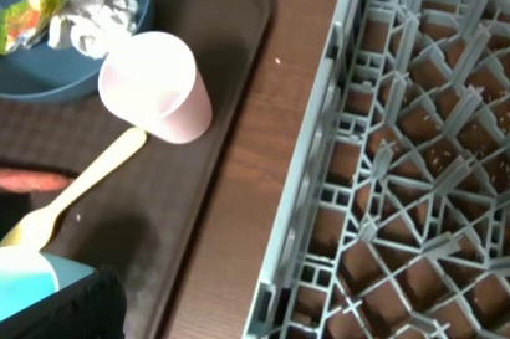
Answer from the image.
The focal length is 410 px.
<question>Along the line the hand is pointing, how far ahead of the fingertips does the blue plate seen at (40, 75) lie?</question>
<answer>33.5cm or so.</answer>
<question>Along the line the hand is pointing, how far ahead of the fingertips does the cup seen at (151, 86) lie?</question>
<answer>26.3cm or so.</answer>
<question>Does the cup seen at (151, 86) lie on the left-hand or right-hand side of the gripper?</question>
<answer>My answer: left.</answer>
